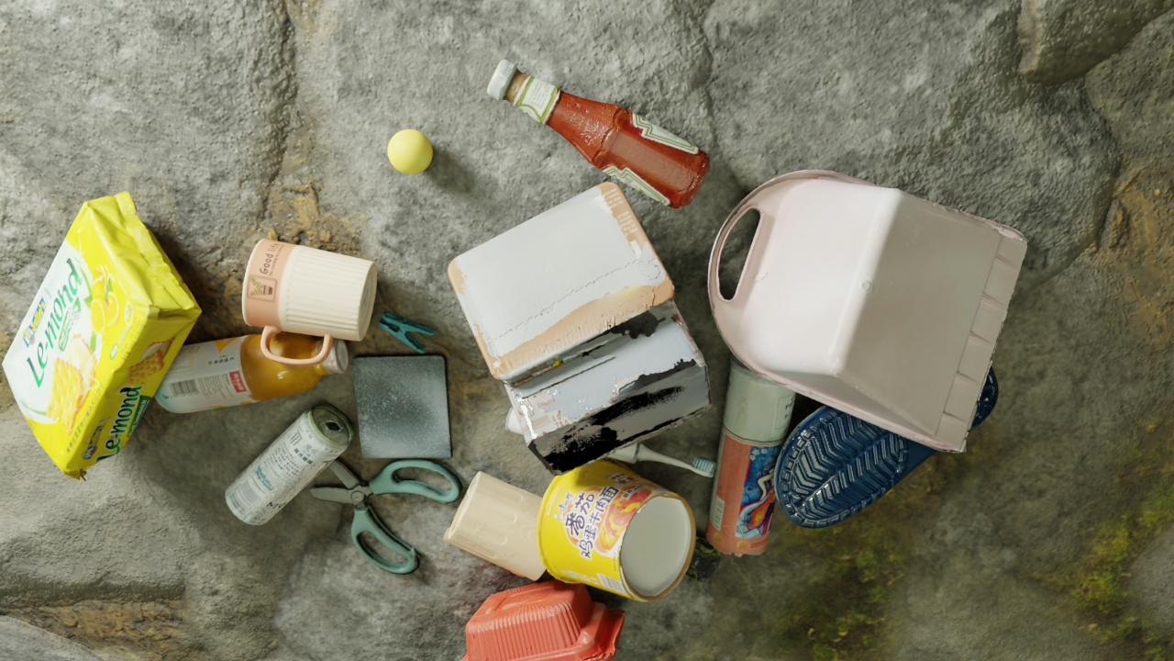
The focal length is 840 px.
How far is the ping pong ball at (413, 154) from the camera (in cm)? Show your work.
Edge pixels: (386, 152), (433, 152)
Actual size ~ 4.3 cm
Apparent size = 433 - 386 = 47 px
Distance from the camera = focal length * actual size / apparent size = 840 * 4.3 / 47 = 76.9 cm
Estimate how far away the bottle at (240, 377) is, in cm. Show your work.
Edge pixels: (156, 390), (348, 358)
Actual size ~ 19.4 cm
Apparent size = sqrt((348 - 156)**2 + (390 - 358)**2) = 195 px
Distance from the camera = focal length * actual size / apparent size = 840 * 19.4 / 195 = 83.6 cm
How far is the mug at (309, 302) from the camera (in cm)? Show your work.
Edge pixels: (241, 300), (375, 300)
Actual size ~ 12.6 cm
Apparent size = 375 - 241 = 134 px
Distance from the camera = focal length * actual size / apparent size = 840 * 12.6 / 134 = 79.0 cm
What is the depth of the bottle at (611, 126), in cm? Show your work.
Edge pixels: (492, 74), (701, 186)
Actual size ~ 21.1 cm
Apparent size = sqrt((701 - 492)**2 + (186 - 74)**2) = 237 px
Distance from the camera = focal length * actual size / apparent size = 840 * 21.1 / 237 = 74.8 cm
